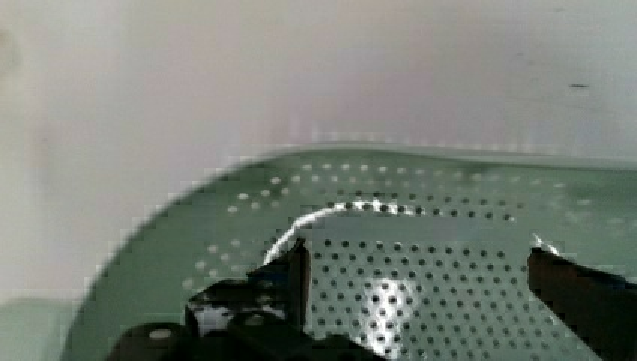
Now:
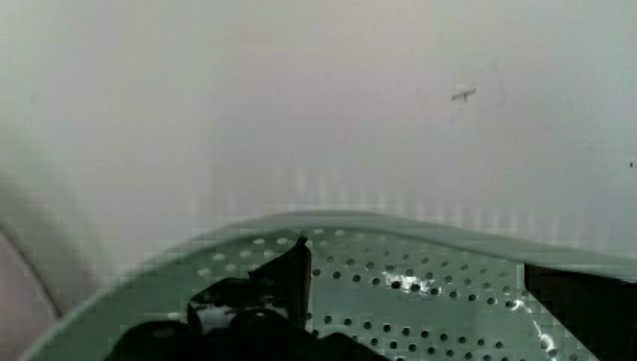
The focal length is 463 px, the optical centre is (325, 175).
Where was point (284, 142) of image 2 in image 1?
out of view
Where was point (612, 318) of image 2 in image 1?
on the gripper
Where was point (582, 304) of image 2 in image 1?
on the gripper
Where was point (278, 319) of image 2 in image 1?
on the gripper
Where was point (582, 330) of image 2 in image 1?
on the gripper
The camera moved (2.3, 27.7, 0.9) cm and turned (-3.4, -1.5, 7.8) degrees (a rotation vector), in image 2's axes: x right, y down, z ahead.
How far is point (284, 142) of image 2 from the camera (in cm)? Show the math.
Match in image 1: out of view, so can't triangulate
Estimated depth ≈ 17.2 cm
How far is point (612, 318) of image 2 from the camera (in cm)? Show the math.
Match in image 1: it moves with the camera, so can't triangulate
Estimated depth ≈ 12.4 cm
